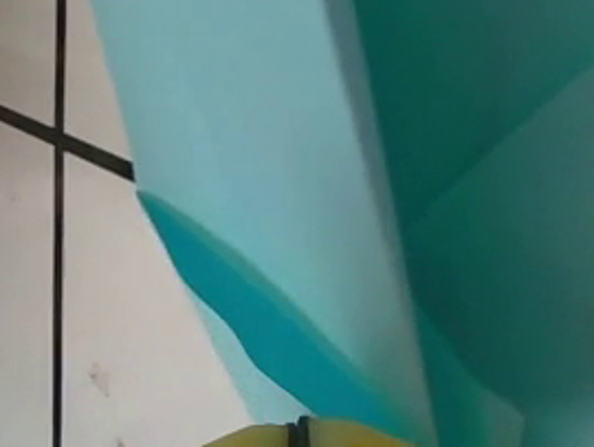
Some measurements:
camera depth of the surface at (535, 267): 10 centimeters.
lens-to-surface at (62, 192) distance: 19 centimeters.
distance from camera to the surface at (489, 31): 10 centimeters.
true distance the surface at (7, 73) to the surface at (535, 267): 14 centimeters.
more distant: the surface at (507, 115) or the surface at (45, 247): The surface at (45, 247).
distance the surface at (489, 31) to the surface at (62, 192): 11 centimeters.
